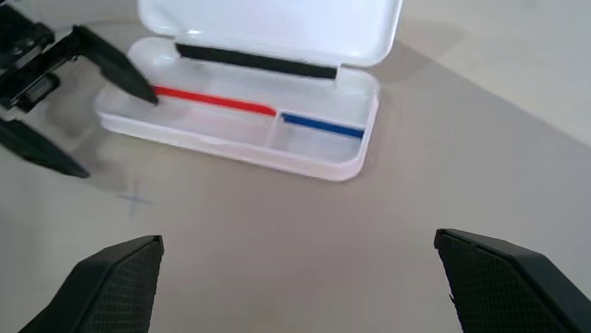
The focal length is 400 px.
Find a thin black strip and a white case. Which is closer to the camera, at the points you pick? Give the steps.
Thin black strip: at (201, 53), depth ≈ 32.2 cm
White case: at (317, 14), depth ≈ 28.9 cm
Compare the depths: 28.9 < 32.2
Closer to the camera: white case
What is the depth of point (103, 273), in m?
0.073
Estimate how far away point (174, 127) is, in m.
0.292
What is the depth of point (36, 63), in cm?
26.3
